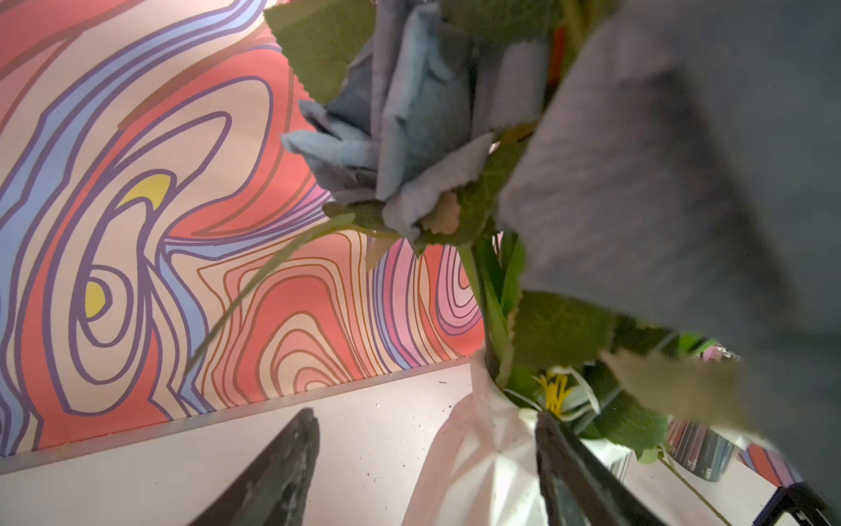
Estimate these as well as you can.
Taking error as where the robot ended minus where it should be, in image x increasing rightward: if it should be at the white vase located at <477, 486> but ended at the green leaf located at <313, 50>, is the error positive or negative?
negative
Would pulling the white vase located at <477, 486> toward the green leaf located at <313, 50> mean dragging it to the right in the image?
no
